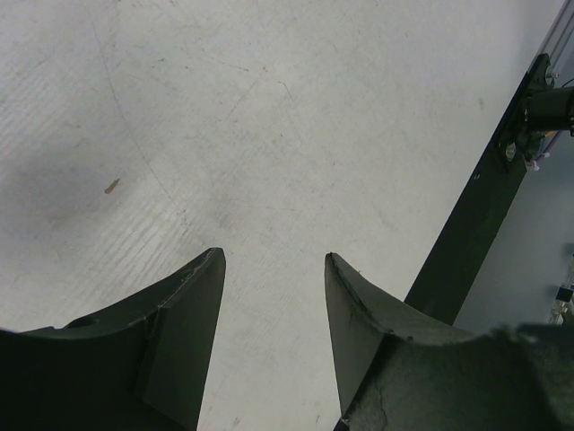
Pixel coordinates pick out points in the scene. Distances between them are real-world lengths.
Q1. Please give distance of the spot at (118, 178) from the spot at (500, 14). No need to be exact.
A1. 21 inches

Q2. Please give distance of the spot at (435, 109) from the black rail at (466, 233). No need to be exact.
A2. 8 inches

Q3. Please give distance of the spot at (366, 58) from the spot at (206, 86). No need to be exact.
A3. 7 inches

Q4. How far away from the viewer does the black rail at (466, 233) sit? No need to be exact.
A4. 20 inches

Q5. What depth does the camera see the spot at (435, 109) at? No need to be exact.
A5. 16 inches

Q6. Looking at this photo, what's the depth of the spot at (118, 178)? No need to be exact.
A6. 9 inches

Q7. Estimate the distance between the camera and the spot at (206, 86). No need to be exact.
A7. 10 inches

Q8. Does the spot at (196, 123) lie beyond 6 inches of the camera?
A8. Yes

